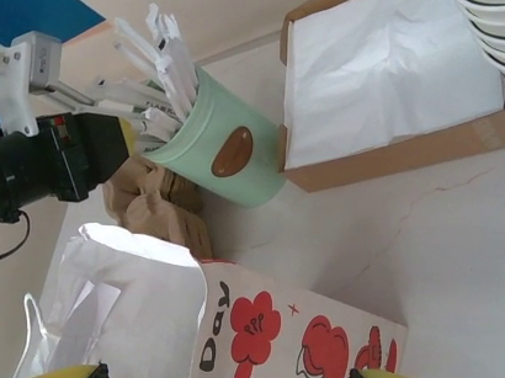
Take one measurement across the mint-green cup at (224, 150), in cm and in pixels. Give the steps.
Real size ≈ 9.5 cm
Edge pixels: (203, 186), (251, 108)
Apparent size = √((251 − 203)² + (186 − 108)²) = 92 px
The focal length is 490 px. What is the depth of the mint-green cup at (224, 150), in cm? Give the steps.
Distance = focal length × real size ÷ apparent size = 490 × 9.5 ÷ 92 = 50.6 cm
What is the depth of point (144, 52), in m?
0.485
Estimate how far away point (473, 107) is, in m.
0.381
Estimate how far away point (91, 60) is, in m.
0.843
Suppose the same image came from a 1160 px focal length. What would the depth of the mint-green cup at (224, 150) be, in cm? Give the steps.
Distance = focal length × real size ÷ apparent size = 1160 × 9.5 ÷ 92 = 119.8 cm
